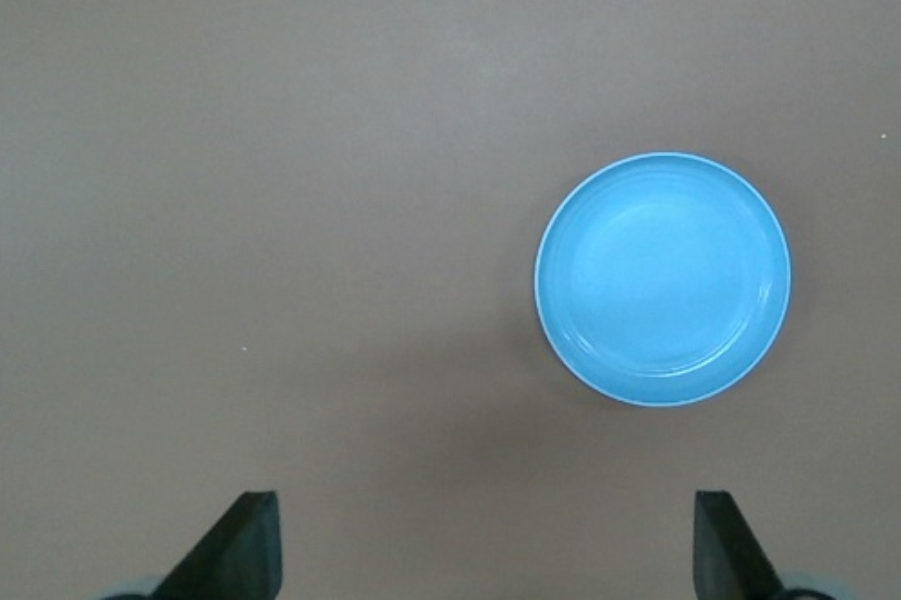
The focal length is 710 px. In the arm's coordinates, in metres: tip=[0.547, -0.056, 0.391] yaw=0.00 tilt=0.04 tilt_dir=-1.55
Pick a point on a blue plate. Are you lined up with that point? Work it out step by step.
Blue plate: at (662, 261)
Spot straight below the gripper: (520, 256)
Error right in the image: about 0.112 m
Error up in the image: about -0.006 m
Image right, in the arm's axes = (cos(yaw), sin(yaw)) = (cos(0.00), sin(0.00)) = (1.000, 0.000)
Image up, in the arm's axes = (-sin(yaw), cos(yaw)) = (0.000, 1.000)
Move = error right * image right + error up * image up = 0.112 * (1.000, 0.000) + (-0.006) * (0.000, 1.000) = (0.112, -0.006) m
Target = tip + move = (0.547, -0.056) + (0.112, -0.006) = (0.659, -0.062) m
Distance to move = sqrt(0.112^2 + (-0.006)^2) = 0.112 m
Lined up (within 0.02 m)? 0.112 >= 0.02, so no
